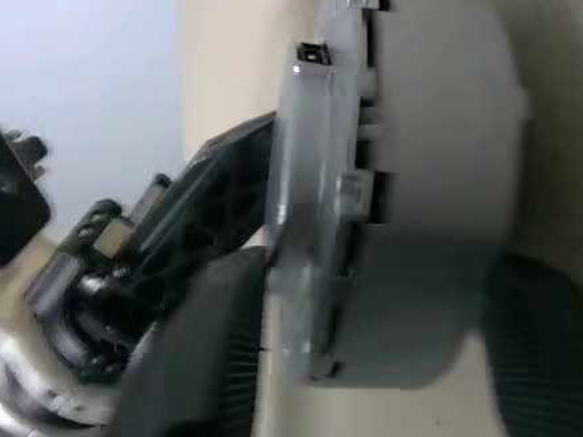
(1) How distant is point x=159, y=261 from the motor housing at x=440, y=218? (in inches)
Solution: 3.7
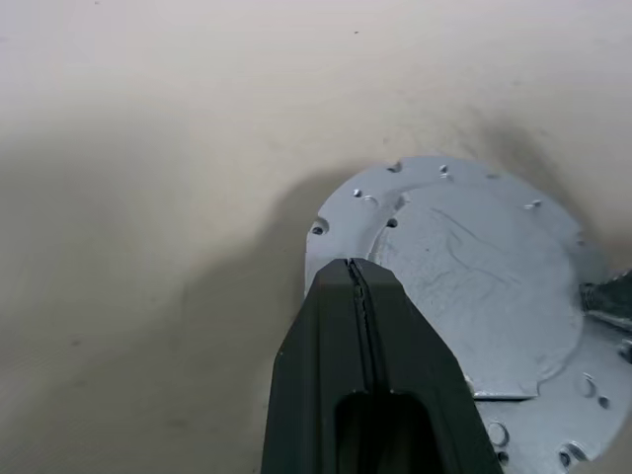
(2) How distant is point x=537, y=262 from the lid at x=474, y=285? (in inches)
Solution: 0.8
